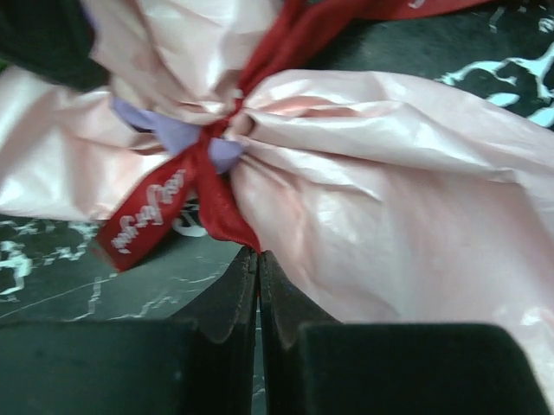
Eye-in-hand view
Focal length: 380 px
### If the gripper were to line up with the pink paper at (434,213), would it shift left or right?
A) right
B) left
A)

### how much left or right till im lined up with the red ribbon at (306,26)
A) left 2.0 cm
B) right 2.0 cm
B)

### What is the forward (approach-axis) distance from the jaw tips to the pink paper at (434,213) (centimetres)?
0.8 cm

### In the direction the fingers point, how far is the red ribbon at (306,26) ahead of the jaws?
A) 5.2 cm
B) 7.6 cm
B)

